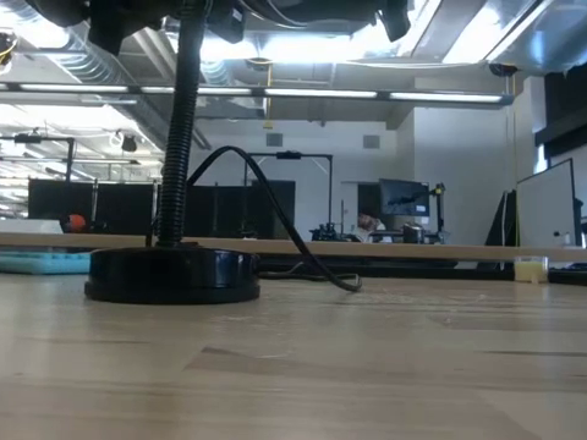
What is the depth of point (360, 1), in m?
0.32
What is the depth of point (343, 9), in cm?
31.9
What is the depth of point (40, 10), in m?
0.44
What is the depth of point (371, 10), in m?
0.34
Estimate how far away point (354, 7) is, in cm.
31.7
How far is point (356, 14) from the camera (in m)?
0.32
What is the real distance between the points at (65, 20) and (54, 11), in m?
0.02
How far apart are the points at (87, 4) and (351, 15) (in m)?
0.31
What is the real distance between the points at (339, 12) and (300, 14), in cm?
3.2
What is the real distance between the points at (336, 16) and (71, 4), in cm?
29.4
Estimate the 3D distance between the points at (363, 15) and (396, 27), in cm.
3.6
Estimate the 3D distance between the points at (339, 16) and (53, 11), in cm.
31.5
